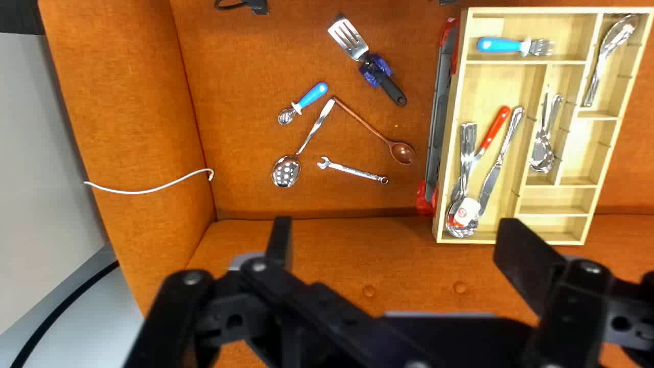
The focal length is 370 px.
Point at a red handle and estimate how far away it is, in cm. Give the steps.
Position in the image: (503, 114)
Opposite edges: (483, 149), (507, 107)
Span in pixels = √((507 − 483)² + (149 − 107)²) = 48 px
True span ≈ 7.8 cm
Distance from the camera = focal length × true span ÷ span in pixels = 370 × 7.8 ÷ 48 = 60.1 cm
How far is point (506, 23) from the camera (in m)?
0.584
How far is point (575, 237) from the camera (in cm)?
68.0
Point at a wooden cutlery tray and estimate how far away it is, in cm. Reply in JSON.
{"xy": [550, 200], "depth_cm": 67.2}
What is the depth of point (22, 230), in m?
0.701
